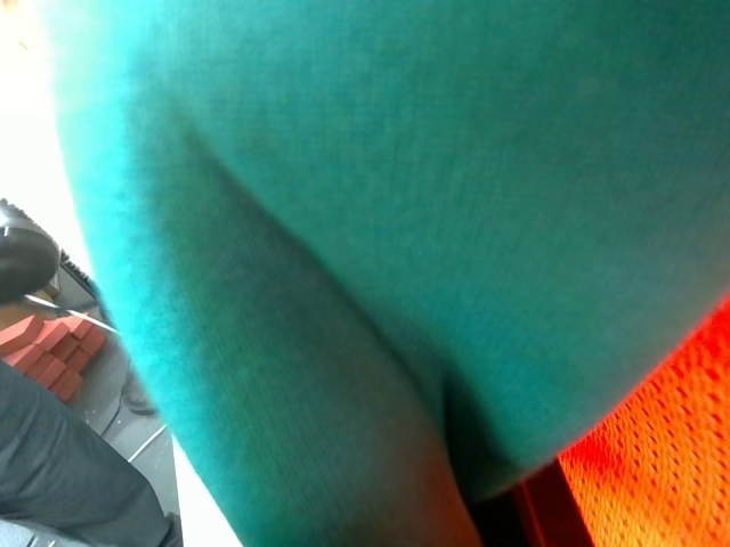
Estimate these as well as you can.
Between the surface at <708, 487> and the surface at <23, 498>, the one closer to the camera is the surface at <708, 487>.
The surface at <407, 499> lies at roughly 55mm from the camera.
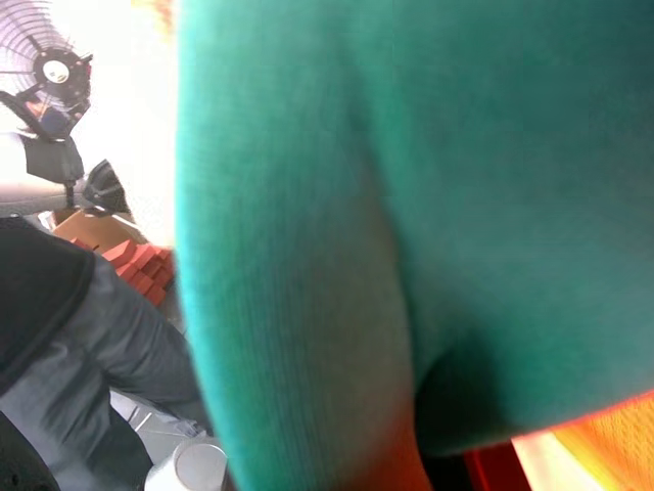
Between the surface at <254, 361> and the surface at <47, 358>, the one closer to the camera is the surface at <254, 361>.
The surface at <92, 357> lies at roughly 663mm from the camera.
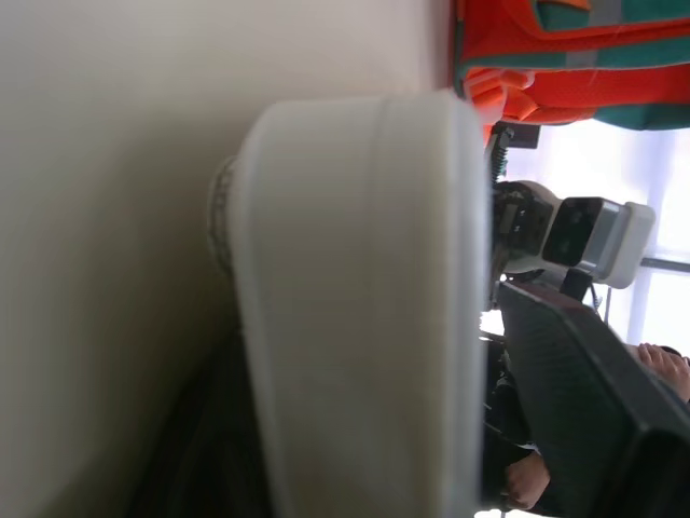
The surface at <361, 114> lies at roughly 57mm from the camera.
